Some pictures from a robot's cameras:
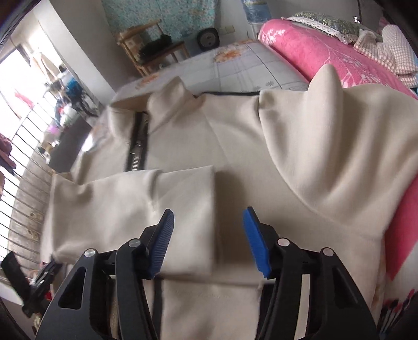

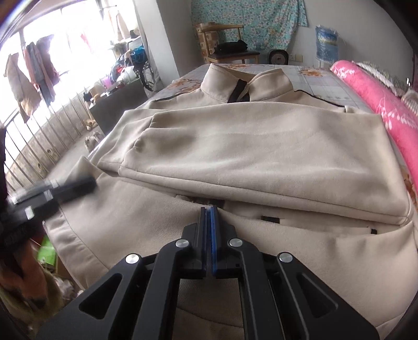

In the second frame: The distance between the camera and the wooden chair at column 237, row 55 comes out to 106.5 centimeters.
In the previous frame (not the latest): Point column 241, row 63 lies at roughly 29.7 centimeters from the camera.
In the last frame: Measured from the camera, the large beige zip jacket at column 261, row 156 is 16.0 centimeters away.
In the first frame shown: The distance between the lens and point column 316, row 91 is 11.9 centimeters.
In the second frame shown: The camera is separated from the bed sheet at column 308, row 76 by 35.9 centimeters.
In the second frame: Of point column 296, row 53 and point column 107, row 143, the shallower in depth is point column 107, row 143.
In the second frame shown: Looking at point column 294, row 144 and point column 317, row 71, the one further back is point column 317, row 71.
